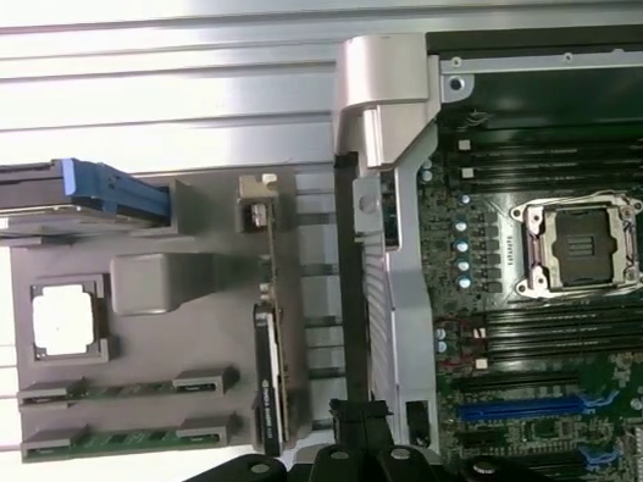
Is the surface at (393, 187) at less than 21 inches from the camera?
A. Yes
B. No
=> A. Yes
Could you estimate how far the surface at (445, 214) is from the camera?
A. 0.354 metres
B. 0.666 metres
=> A. 0.354 metres
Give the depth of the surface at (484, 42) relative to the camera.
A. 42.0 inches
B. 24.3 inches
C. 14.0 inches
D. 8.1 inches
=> D. 8.1 inches
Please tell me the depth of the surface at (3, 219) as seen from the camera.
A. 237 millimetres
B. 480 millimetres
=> A. 237 millimetres
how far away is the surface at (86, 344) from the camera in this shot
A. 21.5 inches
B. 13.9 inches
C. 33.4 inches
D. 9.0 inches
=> B. 13.9 inches
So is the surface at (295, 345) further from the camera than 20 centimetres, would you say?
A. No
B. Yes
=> B. Yes
